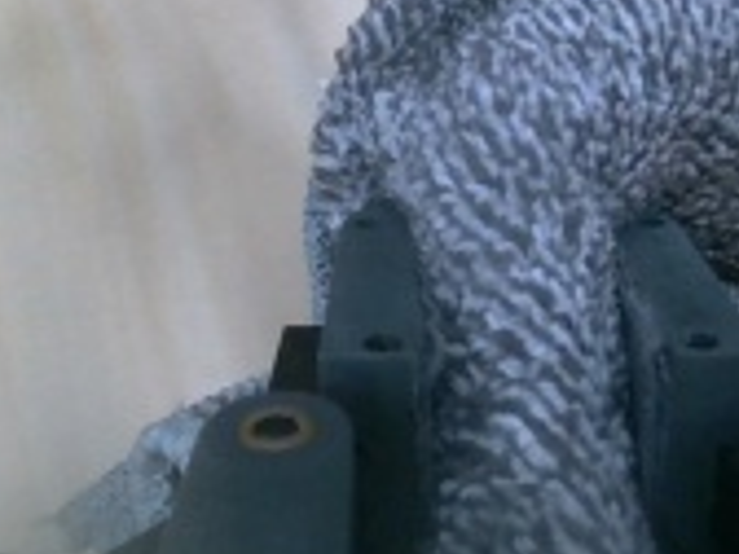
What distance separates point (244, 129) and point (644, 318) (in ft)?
0.500

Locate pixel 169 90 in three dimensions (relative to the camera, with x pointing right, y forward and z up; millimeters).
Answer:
(-47, 227, 44)

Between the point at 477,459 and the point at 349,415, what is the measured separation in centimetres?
1.2

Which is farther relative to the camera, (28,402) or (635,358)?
(28,402)

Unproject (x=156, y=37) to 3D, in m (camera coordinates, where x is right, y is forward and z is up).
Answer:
(-0.052, 0.234, 0.059)

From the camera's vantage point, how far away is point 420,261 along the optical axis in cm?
9.1

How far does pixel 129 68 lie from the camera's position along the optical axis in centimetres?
23.1

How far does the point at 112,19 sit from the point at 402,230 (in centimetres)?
17.0

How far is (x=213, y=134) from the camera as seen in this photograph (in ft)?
0.722

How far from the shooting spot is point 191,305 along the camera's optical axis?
20.3 centimetres

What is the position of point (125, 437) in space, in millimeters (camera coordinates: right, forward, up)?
(-48, 194, -31)

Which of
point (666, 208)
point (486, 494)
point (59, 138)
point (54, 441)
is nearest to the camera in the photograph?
point (486, 494)

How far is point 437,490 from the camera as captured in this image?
81 millimetres

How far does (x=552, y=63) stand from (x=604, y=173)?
0.012 metres

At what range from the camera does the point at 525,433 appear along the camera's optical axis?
8.1cm

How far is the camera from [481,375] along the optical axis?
84 millimetres

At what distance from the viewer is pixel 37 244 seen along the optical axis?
0.704 feet

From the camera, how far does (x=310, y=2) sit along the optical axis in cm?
23.2

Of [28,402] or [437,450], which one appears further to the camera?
[28,402]

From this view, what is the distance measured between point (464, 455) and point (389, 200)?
0.028 m

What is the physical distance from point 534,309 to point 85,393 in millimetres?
136

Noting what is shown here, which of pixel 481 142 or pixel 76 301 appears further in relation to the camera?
pixel 76 301

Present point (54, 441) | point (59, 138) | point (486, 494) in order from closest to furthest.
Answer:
1. point (486, 494)
2. point (54, 441)
3. point (59, 138)
